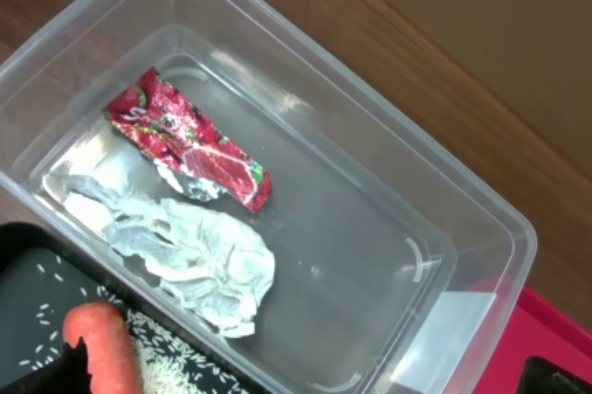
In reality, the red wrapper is 4.8 cm wide.
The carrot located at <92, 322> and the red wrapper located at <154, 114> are 16.2 cm apart.
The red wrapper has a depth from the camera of 34.5 cm.
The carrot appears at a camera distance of 28.2 cm.
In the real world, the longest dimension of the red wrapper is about 13.6 cm.
